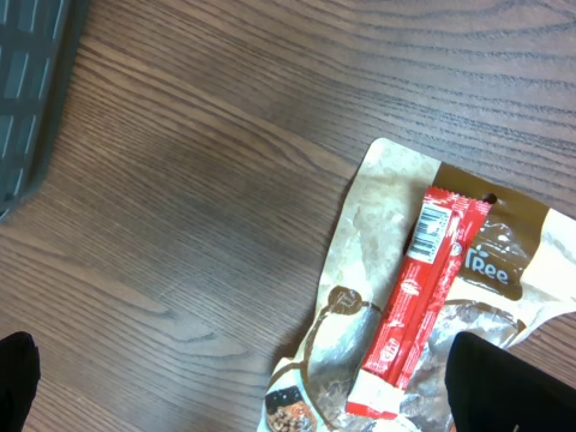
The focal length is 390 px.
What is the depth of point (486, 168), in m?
0.242
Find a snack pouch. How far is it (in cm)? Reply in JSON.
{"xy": [523, 282], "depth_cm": 23.0}
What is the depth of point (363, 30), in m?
0.239
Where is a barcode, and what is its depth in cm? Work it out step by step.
Position in the image: (435, 215)
Edge pixels: (420, 261), (437, 207)
Span in pixels = √((437 − 420)² + (261 − 207)²) = 57 px
Physical span ≈ 3.2 cm
Depth = focal length × physical span / span in pixels = 390 × 3.2 / 57 = 21.9 cm
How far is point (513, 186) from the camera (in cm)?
24.1
